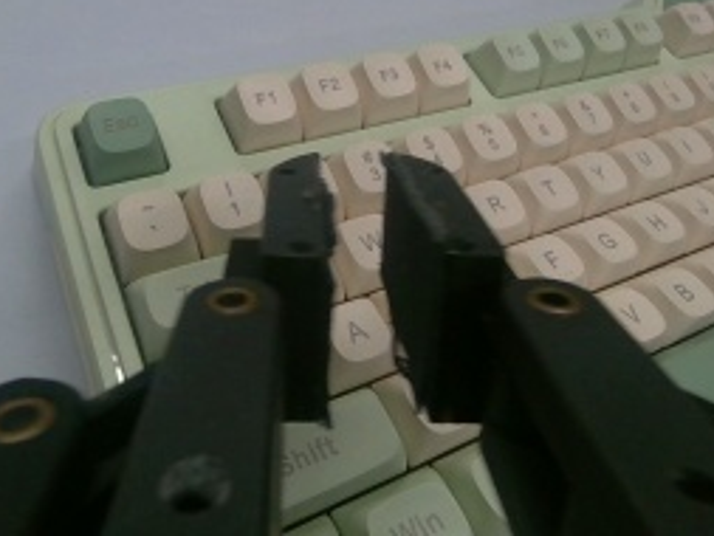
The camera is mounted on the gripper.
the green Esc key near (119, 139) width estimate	21 millimeters
